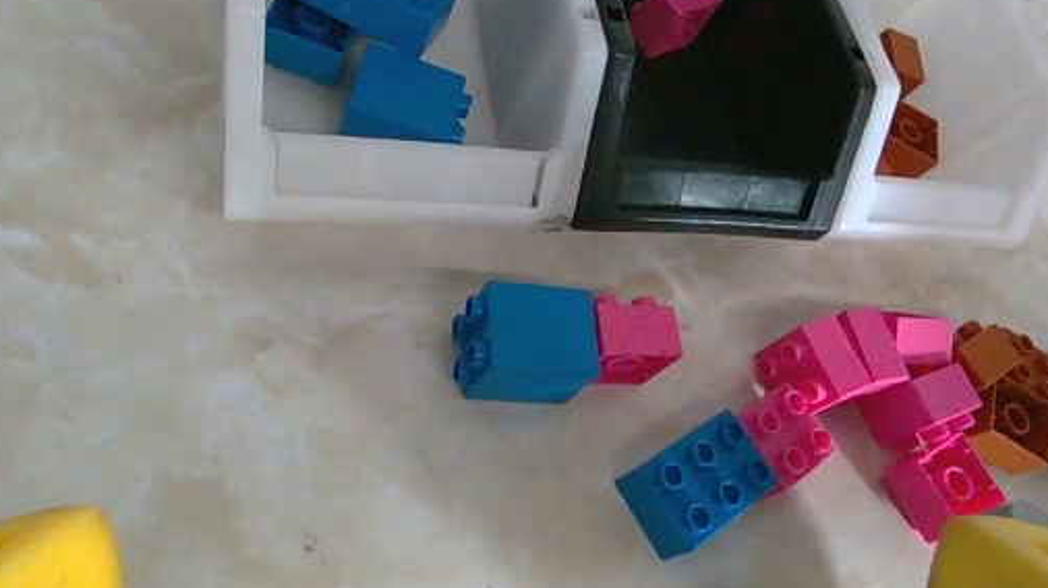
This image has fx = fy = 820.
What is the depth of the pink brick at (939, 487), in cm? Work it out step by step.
Real span ≈ 3.8 cm
Edges: (899, 510), (982, 464)
Span in pixels = √((982 − 899)² + (510 − 464)²) = 95 px
Distance = focal length × real span ÷ span in pixels = 820 × 3.8 ÷ 95 = 32.8 cm
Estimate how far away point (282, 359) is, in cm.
26.8
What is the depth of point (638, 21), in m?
0.392
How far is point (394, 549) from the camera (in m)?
0.253
